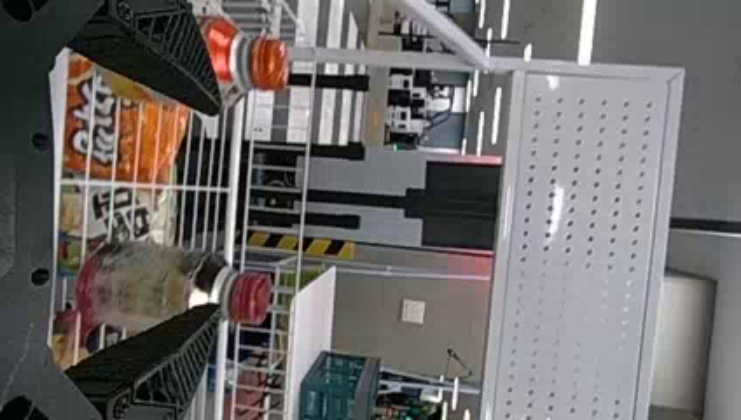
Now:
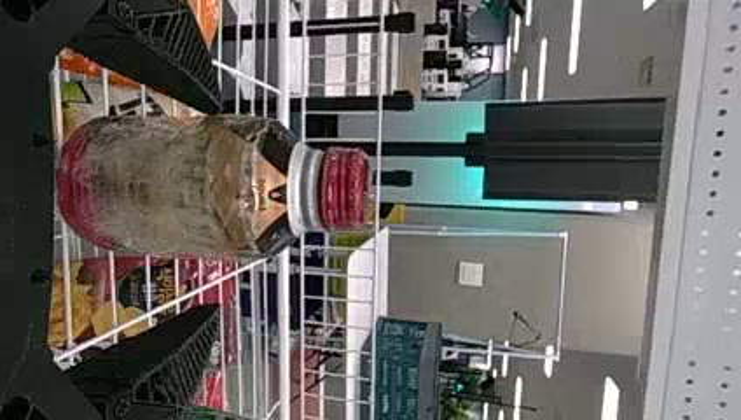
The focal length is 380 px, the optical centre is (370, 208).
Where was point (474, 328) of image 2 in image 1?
[413, 363]
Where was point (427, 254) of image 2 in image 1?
[373, 291]
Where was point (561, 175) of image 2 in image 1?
[486, 230]
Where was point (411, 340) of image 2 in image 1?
[350, 373]
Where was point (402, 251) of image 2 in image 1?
[349, 288]
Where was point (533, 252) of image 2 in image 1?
[470, 293]
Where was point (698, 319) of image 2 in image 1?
[511, 371]
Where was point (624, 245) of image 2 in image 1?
hidden
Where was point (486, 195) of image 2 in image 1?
[424, 242]
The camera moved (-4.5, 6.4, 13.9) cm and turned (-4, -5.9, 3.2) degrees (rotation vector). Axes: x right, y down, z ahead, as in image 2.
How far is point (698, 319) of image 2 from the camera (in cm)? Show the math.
In image 1: (511, 371)
Lens distortion: small
Without the rotation = (511, 371) rotated by (4, 5.9, -3.2) degrees = (561, 338)
Disparity in x = 561 - 698 = -137 px
Pixels from centre = 561 - 370 = 191 px
Depth = (focal length * move right - pixels from centre * move ahead) / disparity = (380 * (-4.5) - 191 * 13.9) / (-137) = (-1710 - 2654.9) / (-137) = -4364.9 / (-137) = 31.9 cm
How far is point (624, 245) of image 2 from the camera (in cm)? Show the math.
In image 1: hidden, so can't triangulate
Depth by eye ~ 184.4 cm
